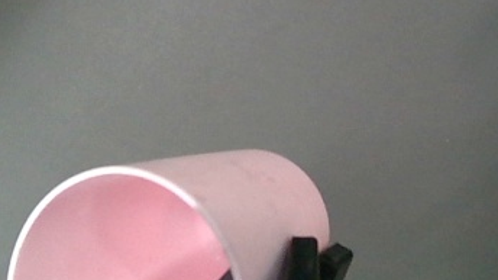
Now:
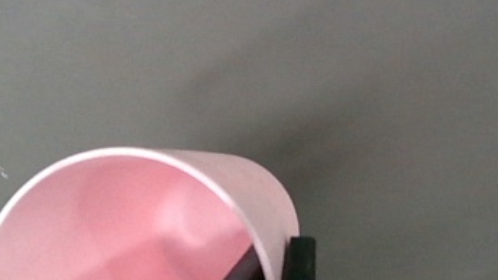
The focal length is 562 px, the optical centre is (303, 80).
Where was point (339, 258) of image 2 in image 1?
out of view
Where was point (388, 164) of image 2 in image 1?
out of view
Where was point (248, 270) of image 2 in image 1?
on the gripper
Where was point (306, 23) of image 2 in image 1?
out of view
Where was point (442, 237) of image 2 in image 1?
out of view
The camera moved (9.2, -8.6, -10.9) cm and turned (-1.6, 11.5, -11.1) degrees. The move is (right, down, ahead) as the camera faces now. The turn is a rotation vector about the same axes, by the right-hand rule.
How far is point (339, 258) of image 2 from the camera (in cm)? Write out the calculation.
Match in image 1: out of view, so can't triangulate
Depth by eye ≈ 70.1 cm
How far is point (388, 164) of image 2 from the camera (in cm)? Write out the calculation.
Match in image 1: out of view, so can't triangulate
Depth by eye ≈ 64.5 cm
